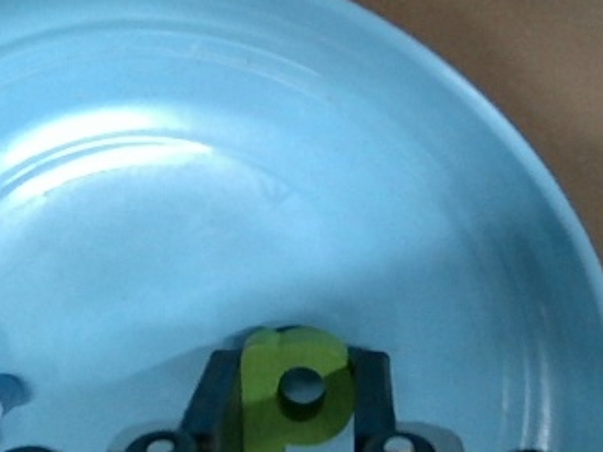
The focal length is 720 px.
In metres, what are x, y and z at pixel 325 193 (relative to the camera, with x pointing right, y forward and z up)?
(0.005, 0.155, 0.007)

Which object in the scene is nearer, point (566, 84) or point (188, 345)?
point (566, 84)

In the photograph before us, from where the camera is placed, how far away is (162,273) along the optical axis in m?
0.166

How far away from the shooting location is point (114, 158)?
0.522 ft

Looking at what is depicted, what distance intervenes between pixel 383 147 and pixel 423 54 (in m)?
0.028

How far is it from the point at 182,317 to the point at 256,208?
0.031 metres

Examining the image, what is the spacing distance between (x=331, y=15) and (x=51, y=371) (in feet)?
0.355

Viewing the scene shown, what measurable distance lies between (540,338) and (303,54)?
0.076 metres

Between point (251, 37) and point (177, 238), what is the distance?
49 millimetres

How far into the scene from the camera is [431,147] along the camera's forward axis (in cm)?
14.1

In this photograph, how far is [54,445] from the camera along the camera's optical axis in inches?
7.12

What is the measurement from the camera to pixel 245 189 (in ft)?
0.517

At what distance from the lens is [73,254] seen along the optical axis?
167mm

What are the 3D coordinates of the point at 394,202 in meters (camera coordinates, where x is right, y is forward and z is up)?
(0.020, 0.152, 0.005)

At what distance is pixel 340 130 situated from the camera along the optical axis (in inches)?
5.81

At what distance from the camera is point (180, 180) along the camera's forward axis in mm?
159

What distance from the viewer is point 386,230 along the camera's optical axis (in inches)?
6.12

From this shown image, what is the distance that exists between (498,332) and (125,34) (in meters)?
0.100

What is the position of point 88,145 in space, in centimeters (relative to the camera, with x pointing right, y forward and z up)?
(-4.6, 15.9, 1.8)
